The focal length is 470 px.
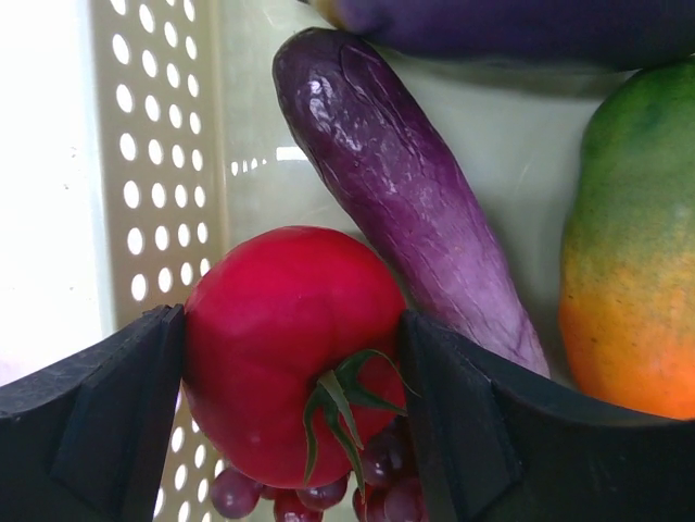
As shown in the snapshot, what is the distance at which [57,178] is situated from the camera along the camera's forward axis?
8.68 inches

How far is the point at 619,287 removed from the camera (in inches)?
5.63

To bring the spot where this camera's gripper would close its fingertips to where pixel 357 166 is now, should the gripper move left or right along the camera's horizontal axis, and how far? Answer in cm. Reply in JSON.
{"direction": "right", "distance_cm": 2.1}

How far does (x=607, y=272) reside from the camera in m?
0.145

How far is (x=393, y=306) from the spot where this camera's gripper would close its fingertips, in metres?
0.033

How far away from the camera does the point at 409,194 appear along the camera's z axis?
0.522 feet

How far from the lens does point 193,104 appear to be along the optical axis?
18.4cm

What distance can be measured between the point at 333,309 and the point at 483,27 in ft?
0.311

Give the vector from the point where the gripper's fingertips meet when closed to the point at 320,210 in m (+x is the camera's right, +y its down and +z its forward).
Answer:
(0.006, -0.040, 0.059)

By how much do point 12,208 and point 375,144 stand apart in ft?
0.634

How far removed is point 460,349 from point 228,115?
6.00 inches

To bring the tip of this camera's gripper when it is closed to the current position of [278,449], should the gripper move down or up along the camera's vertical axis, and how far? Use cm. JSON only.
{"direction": "down", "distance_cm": 3.4}

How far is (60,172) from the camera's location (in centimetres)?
22.0

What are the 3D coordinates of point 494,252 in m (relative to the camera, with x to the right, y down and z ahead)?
(0.050, -0.003, 0.169)

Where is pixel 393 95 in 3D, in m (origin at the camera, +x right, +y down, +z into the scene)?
(0.015, -0.056, 0.160)

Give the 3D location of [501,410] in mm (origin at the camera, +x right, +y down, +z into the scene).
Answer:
(25, 24, 79)

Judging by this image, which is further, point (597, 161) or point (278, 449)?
point (597, 161)

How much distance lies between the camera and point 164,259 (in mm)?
160

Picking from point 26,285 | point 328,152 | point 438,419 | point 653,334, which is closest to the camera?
point 438,419

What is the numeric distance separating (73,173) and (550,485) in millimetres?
235

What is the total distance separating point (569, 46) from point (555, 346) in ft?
0.378

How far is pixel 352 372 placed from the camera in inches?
5.02

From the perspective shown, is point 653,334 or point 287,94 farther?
point 287,94

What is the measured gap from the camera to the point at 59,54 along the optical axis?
0.214 m

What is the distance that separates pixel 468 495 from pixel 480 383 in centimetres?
2.3

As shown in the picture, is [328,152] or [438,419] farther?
[328,152]

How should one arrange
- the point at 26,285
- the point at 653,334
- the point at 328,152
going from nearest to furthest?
1. the point at 653,334
2. the point at 328,152
3. the point at 26,285
